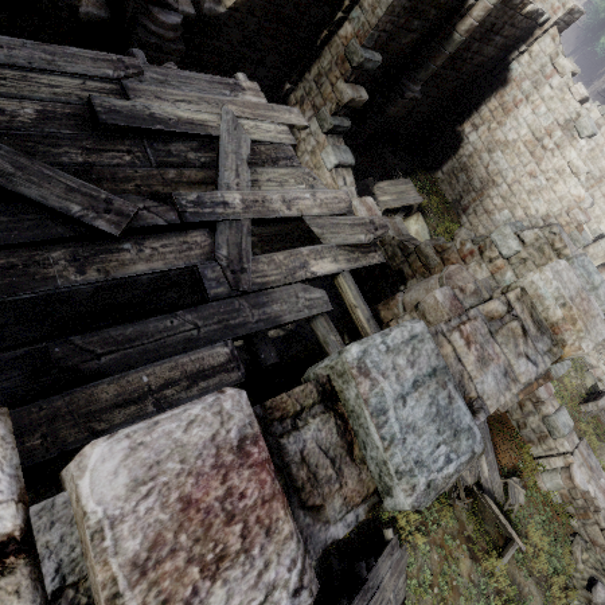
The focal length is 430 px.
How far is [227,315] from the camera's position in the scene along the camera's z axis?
403 centimetres

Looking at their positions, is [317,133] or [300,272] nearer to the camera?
[300,272]

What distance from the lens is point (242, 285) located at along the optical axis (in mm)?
4227

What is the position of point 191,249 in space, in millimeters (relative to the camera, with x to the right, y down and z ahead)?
(-1034, -532, 4163)

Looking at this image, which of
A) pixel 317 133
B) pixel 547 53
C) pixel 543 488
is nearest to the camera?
pixel 317 133

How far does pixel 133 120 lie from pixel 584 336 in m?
4.66

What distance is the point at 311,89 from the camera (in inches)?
486

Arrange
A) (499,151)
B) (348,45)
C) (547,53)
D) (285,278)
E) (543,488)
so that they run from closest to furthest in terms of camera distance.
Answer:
1. (285,278)
2. (348,45)
3. (543,488)
4. (547,53)
5. (499,151)

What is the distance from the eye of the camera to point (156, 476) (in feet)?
4.83

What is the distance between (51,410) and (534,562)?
45.0 feet

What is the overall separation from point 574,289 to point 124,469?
3.69 m

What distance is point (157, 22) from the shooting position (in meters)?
8.79

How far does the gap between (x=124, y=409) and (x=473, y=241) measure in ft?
27.6

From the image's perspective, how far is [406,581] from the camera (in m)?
10.2

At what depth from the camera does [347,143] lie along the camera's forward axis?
1724 centimetres

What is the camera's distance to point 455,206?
19390 millimetres

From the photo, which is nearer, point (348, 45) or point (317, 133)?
point (348, 45)

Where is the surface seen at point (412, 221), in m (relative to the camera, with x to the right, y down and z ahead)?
(4.46, -3.34, 16.72)

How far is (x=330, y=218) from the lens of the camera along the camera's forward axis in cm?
524

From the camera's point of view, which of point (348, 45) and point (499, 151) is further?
point (499, 151)

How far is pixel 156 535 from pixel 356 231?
4327mm

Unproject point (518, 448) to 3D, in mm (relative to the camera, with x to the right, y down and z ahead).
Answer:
(7086, 4661, 14116)

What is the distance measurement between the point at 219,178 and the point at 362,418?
3453mm
